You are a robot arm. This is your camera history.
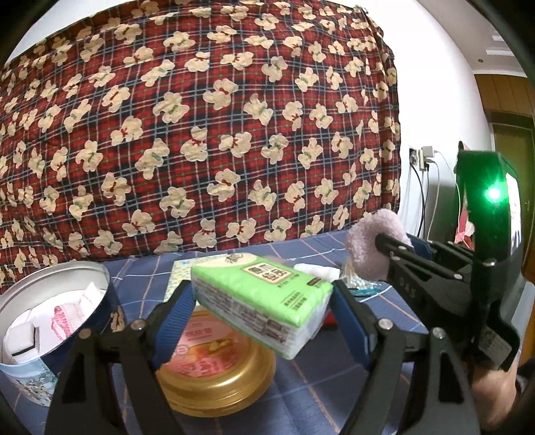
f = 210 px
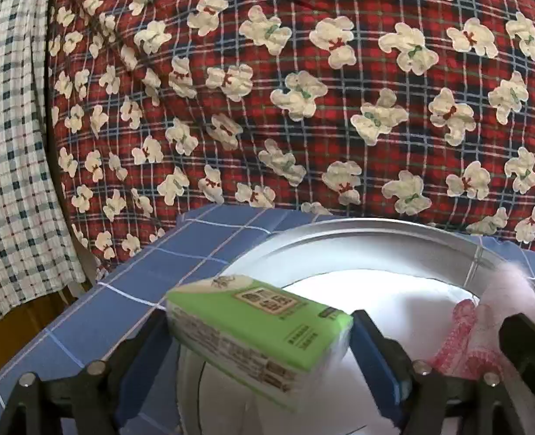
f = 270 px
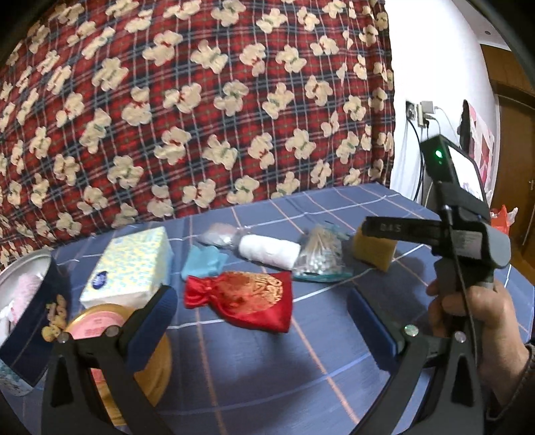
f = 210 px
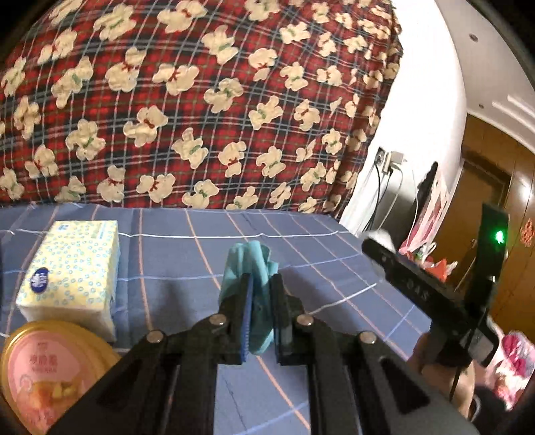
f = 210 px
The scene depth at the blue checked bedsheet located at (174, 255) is 0.264 m.
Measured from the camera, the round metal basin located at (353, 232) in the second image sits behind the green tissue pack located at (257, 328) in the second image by 0.172 m.
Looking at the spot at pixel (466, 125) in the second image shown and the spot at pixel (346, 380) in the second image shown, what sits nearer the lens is the spot at pixel (346, 380) in the second image shown.
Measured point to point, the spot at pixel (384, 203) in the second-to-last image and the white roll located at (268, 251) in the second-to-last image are 0.341 m apart.
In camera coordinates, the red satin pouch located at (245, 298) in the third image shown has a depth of 0.181 m.
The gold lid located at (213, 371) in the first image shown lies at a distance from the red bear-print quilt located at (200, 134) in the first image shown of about 0.414 m.
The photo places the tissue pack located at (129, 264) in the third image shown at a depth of 0.187 m.
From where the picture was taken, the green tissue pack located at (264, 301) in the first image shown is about 0.081 m away.
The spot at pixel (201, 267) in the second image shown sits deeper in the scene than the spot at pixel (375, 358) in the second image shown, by 0.218 m.
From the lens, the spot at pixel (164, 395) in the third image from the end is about 0.146 m away.
